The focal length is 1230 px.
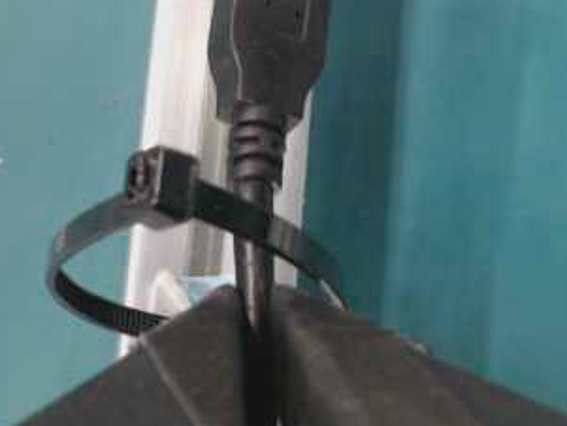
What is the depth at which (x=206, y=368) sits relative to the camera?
0.110m

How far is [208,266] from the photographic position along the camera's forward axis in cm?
20.5

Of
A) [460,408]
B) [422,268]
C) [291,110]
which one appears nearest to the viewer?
[460,408]

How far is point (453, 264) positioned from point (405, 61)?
0.044 meters

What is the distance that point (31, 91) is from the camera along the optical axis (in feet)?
0.799

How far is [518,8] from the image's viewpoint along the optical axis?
262mm

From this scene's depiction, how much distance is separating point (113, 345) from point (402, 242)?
6.0 cm

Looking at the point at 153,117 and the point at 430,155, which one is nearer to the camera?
the point at 153,117

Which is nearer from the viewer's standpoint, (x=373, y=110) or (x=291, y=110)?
(x=291, y=110)

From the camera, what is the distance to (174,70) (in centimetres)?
22.1

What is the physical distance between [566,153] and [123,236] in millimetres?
91

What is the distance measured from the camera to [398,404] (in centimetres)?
9.8

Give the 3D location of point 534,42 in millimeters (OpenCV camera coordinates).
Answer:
(51, -35, 260)

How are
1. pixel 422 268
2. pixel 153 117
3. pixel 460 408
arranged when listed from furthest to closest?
pixel 422 268 > pixel 153 117 > pixel 460 408

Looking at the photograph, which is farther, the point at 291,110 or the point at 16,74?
the point at 16,74

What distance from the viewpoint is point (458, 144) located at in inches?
9.92

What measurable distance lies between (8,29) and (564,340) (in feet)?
0.415

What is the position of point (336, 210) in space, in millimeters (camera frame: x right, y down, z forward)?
(10, -1, 245)

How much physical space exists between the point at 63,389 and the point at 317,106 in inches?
3.01

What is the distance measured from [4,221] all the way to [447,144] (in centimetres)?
9.0

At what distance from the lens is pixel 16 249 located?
23.4 cm

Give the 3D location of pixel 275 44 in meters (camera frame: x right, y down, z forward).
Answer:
(-0.001, -0.022, 0.165)

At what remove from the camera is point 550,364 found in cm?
24.1
